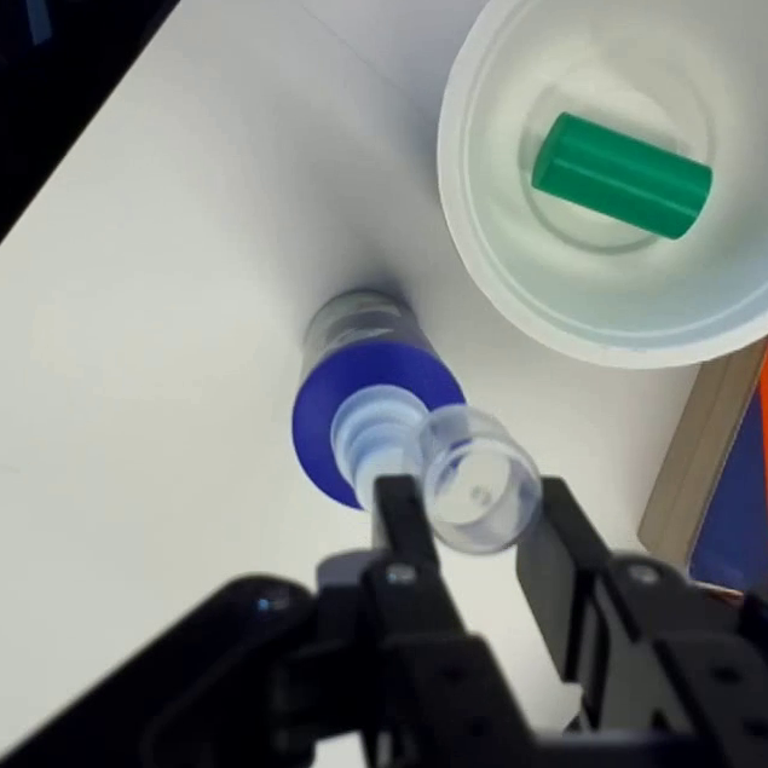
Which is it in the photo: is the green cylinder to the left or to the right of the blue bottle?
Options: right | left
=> right
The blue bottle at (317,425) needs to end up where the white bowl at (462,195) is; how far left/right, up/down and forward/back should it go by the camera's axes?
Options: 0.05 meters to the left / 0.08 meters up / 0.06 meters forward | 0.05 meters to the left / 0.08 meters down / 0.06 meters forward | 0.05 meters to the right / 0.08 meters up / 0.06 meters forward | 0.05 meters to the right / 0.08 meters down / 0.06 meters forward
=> 0.05 meters to the right / 0.08 meters up / 0.06 meters forward
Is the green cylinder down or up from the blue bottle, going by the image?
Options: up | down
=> up
